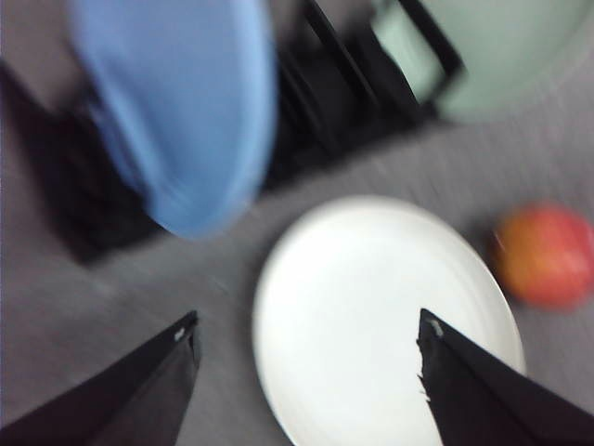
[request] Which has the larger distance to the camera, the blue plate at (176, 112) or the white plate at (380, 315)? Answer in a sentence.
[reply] Of the blue plate at (176, 112) and the white plate at (380, 315), the camera is farther from the white plate.
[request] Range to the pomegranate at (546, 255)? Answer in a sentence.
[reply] Measured from the camera, the pomegranate at (546, 255) is 322 mm away.
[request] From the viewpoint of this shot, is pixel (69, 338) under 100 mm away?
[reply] No.
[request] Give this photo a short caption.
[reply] Plates, a black rack and a red fruit
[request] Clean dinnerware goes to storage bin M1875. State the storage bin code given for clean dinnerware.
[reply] The bin code for clean dinnerware is M1875.
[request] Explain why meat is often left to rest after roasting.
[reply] Resting helps the meat hold on to more of its juices when it is sliced.
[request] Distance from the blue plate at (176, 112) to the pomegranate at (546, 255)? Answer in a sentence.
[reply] The direct distance between the pomegranate at (546, 255) and the blue plate at (176, 112) works out to 289 mm.
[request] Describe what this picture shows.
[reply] A blurry view from above shows a gripper over a white plate on a grey surface, with a round reddish fruit beside it and a black rack near a blue plate and a pale green dish.
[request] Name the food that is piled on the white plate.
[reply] None; the white plate is empty.
